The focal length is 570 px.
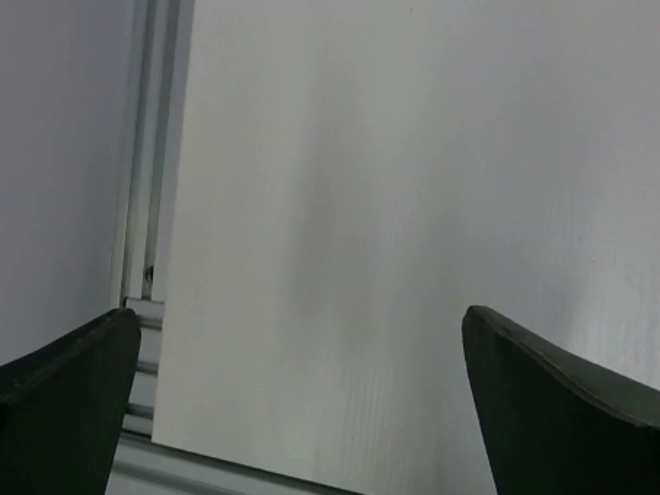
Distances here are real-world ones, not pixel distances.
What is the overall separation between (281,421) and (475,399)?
0.197 meters

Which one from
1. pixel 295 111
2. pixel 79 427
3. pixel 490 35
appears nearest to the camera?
pixel 79 427

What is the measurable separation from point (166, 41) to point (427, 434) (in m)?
0.297

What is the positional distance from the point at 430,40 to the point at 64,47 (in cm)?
22.2

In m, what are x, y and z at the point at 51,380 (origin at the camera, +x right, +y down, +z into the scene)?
(-0.049, 0.023, 0.096)

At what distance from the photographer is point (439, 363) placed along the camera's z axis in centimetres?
29.5

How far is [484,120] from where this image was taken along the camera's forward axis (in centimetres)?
29.3

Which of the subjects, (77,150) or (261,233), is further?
(77,150)

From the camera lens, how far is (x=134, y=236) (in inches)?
14.96

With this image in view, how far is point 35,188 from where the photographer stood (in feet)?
1.091

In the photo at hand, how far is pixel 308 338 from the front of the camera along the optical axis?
316 mm

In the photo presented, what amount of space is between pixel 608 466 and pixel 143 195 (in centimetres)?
34.7

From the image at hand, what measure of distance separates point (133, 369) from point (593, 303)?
0.218 metres

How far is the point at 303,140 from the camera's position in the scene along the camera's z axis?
32.2 centimetres

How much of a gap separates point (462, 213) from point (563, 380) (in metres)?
0.205

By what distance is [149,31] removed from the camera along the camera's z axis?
0.387 metres

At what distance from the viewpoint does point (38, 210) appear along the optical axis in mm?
337

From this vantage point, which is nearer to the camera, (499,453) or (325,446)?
(499,453)

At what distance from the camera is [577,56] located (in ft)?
0.921

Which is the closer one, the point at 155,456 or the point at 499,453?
the point at 499,453

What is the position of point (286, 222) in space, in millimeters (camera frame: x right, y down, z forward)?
(-25, -14, 323)

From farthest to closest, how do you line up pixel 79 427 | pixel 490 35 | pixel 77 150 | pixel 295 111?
pixel 77 150, pixel 295 111, pixel 490 35, pixel 79 427

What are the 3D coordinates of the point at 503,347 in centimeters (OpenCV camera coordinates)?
(3.6, 2.1, 12.1)
